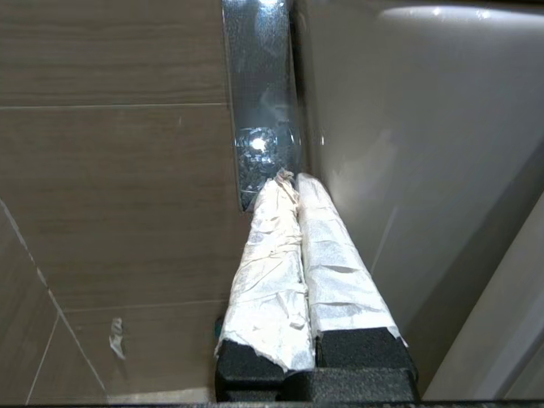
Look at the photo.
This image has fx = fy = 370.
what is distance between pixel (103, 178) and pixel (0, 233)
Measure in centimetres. 13.3
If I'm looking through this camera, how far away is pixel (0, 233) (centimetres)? 39.4
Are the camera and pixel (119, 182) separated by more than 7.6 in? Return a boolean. True
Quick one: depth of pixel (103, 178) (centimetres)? 39.8
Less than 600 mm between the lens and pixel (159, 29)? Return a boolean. True
